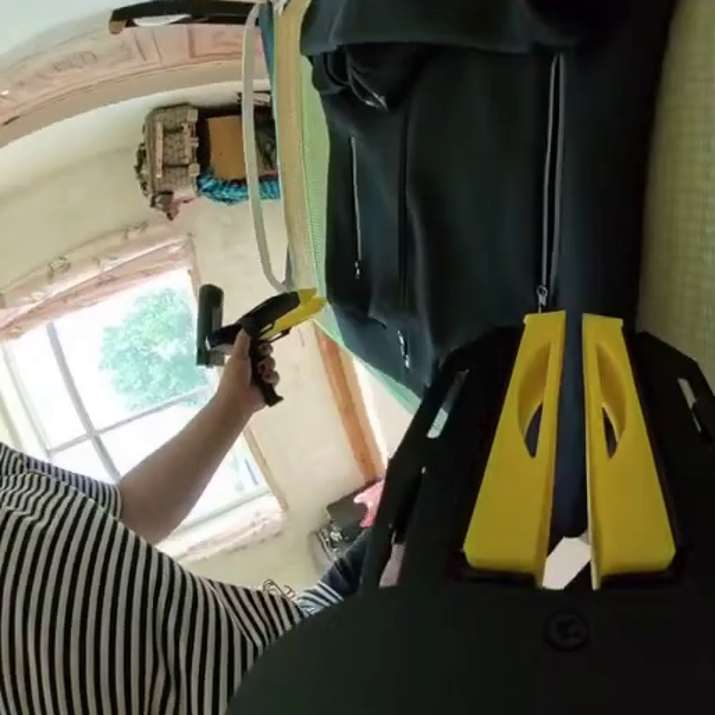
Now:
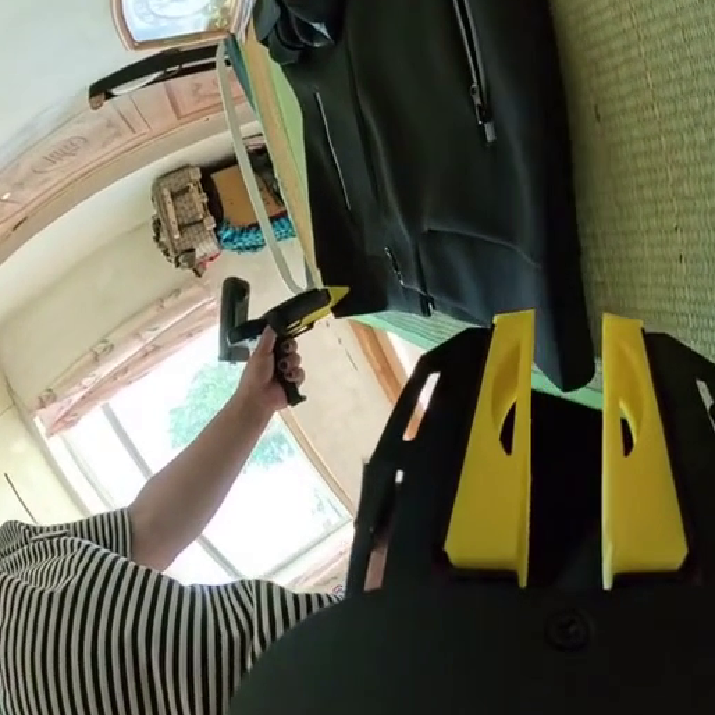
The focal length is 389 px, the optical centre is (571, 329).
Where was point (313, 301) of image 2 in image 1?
moved
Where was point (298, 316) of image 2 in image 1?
moved
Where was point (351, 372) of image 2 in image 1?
[300, 347]
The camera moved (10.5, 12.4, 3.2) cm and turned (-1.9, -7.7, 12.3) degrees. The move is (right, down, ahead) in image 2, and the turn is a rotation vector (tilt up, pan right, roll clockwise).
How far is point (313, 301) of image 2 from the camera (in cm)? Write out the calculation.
In image 1: it moved, so can't triangulate
Estimated depth: about 46.0 cm
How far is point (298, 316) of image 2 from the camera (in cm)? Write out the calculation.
In image 1: it moved, so can't triangulate
Estimated depth: about 44.4 cm
